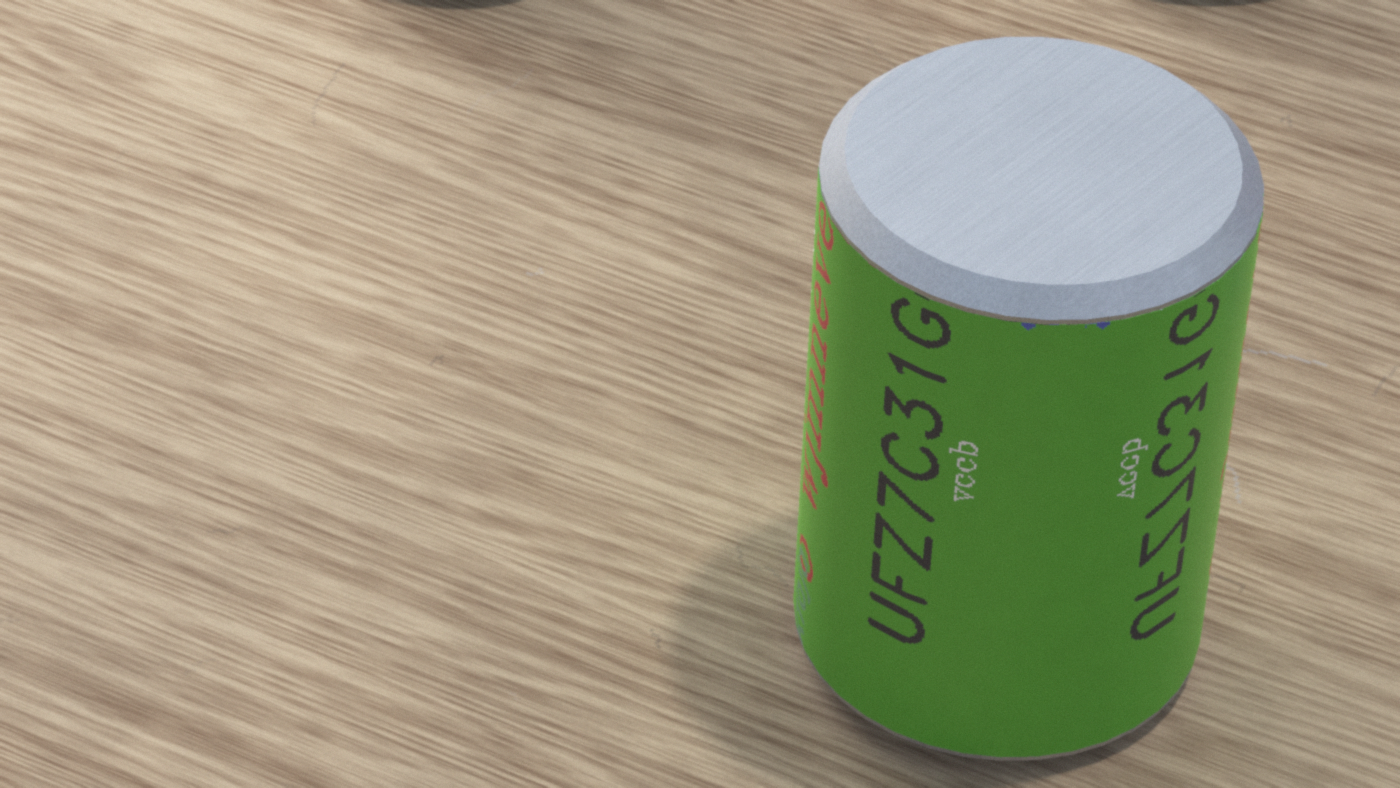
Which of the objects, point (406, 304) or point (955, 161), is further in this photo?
point (406, 304)

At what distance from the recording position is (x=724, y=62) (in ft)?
2.977

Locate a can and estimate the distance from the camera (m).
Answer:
[1020,393], 0.695 m

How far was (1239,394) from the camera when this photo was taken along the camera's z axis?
0.832 metres

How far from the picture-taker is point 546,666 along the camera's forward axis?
30.38 inches

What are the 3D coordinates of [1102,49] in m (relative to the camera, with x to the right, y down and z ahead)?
(0.069, -0.059, 0.731)

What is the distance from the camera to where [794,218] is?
2.851 feet

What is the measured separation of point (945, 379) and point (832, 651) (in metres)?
0.078

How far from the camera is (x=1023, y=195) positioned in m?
0.701

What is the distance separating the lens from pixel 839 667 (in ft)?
2.484

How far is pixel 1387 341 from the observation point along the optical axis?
84.5 centimetres

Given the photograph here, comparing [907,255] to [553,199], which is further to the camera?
[553,199]

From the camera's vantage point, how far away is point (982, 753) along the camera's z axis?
2.463 ft

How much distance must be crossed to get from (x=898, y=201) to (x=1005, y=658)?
8.7 centimetres

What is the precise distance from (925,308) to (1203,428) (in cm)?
5.9

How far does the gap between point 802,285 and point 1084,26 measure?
0.355ft

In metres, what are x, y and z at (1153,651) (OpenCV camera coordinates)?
(0.079, 0.045, 0.747)
